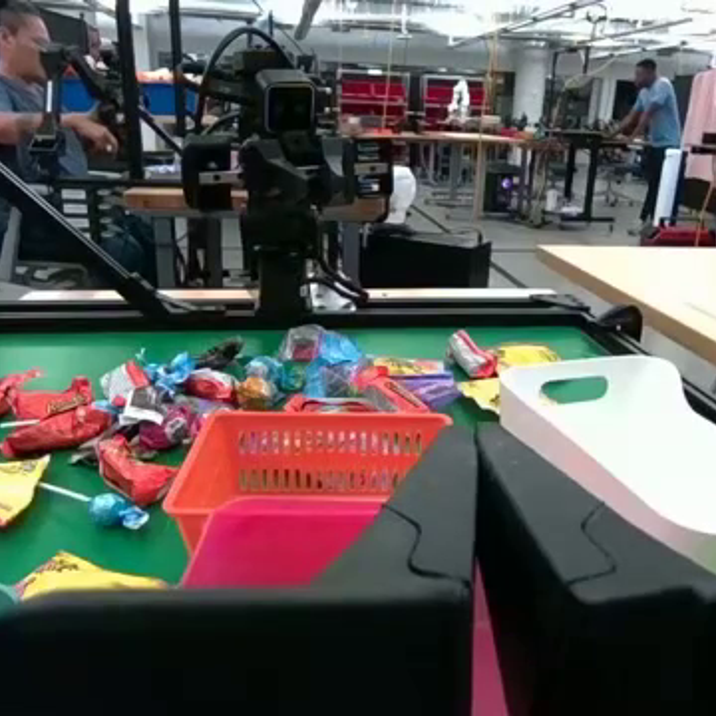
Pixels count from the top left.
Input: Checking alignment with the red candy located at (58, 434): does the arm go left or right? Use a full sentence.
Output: Compared with the jaws, the red candy located at (58, 434) is off to the left.
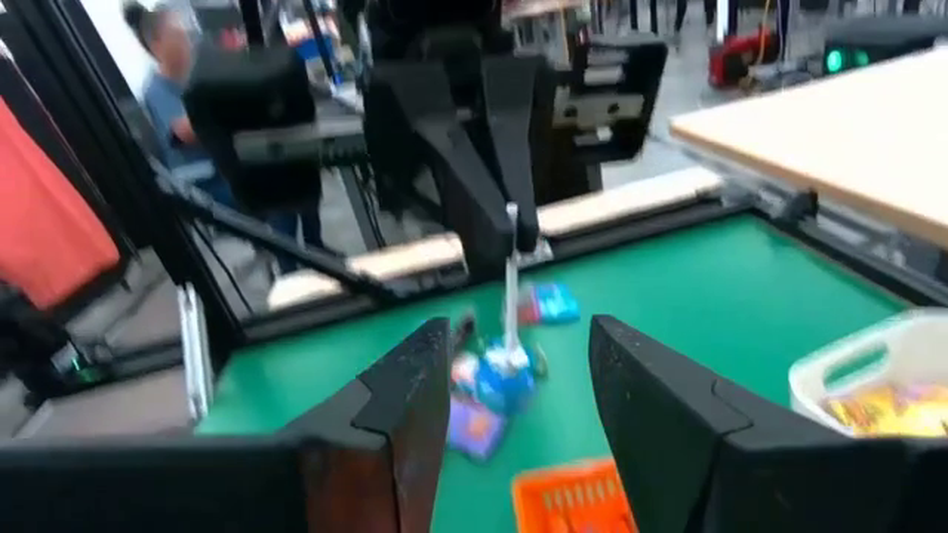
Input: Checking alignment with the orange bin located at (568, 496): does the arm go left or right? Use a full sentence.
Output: Compared with the jaws, the orange bin located at (568, 496) is off to the right.
